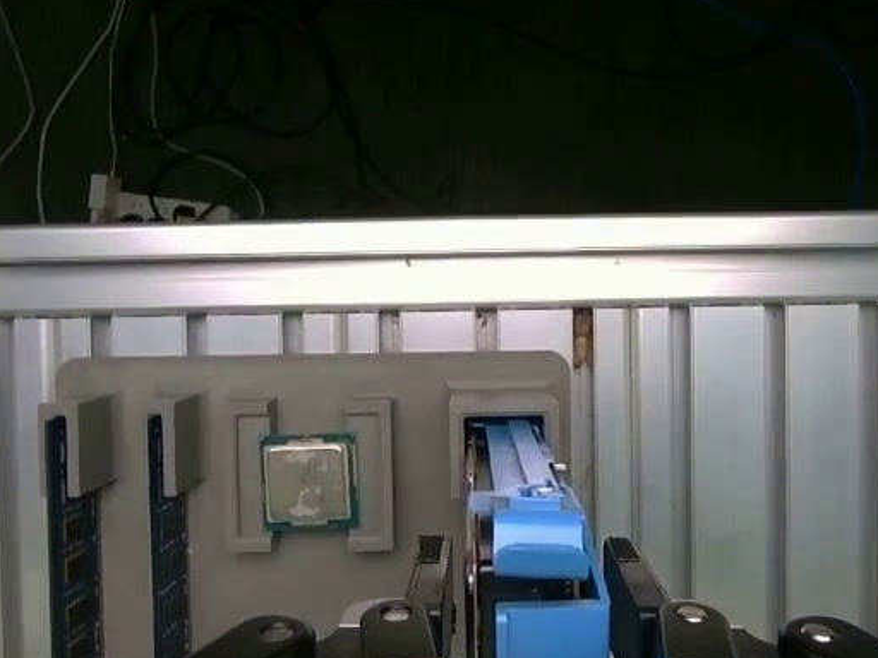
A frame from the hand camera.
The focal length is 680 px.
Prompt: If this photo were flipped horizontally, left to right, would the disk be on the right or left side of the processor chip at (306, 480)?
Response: Left.

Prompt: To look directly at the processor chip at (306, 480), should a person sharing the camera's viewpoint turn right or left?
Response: Left.

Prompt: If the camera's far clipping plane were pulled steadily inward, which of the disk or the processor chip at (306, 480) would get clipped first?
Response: The processor chip.

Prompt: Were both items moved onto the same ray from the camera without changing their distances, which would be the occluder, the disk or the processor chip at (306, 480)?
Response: The disk.

